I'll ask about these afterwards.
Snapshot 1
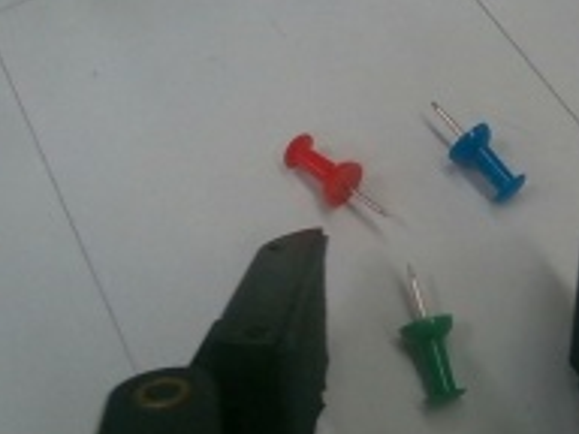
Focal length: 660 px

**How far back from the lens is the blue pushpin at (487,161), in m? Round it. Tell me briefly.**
Around 0.12 meters.

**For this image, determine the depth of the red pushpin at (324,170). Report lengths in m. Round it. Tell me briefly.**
Somewhere near 0.12 meters.

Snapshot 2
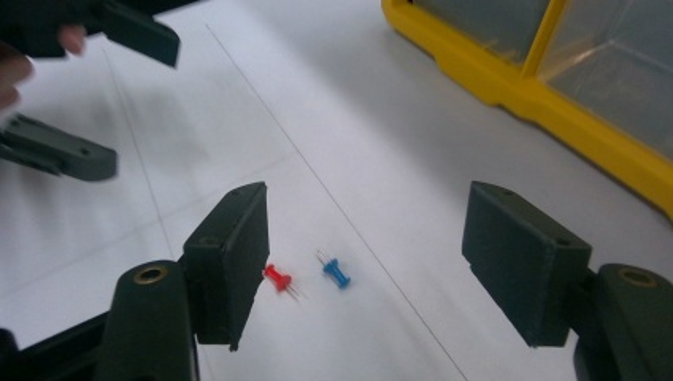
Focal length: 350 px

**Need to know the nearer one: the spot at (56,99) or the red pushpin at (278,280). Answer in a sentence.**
The red pushpin at (278,280) is closer.

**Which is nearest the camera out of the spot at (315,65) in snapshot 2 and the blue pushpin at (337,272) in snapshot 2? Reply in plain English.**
The blue pushpin at (337,272) in snapshot 2, by the look of it.

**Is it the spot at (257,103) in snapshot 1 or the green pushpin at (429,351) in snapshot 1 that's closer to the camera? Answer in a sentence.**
Pretty sure it's the green pushpin at (429,351) in snapshot 1.

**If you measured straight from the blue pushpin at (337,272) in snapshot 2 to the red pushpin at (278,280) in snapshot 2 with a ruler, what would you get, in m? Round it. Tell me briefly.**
Best guess: 0.03 meters.

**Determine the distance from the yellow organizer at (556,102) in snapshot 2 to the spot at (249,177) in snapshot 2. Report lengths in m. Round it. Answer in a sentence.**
It's about 0.19 meters.

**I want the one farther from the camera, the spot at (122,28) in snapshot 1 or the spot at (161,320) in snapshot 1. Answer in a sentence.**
The spot at (122,28) in snapshot 1 is deeper.

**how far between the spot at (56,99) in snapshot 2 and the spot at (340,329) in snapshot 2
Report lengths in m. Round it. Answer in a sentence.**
I get 0.29 meters.

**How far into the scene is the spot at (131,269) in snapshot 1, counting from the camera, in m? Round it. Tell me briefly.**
Roughly 0.12 meters from the viewpoint.

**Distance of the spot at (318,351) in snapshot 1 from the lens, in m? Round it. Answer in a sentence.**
The spot at (318,351) in snapshot 1 sits about 0.09 meters away.

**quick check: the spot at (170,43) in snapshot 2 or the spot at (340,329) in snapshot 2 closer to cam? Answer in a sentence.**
The spot at (340,329) in snapshot 2 sits closer.

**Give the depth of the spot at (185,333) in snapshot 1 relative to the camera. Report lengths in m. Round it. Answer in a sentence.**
The spot at (185,333) in snapshot 1 sits about 0.12 meters away.

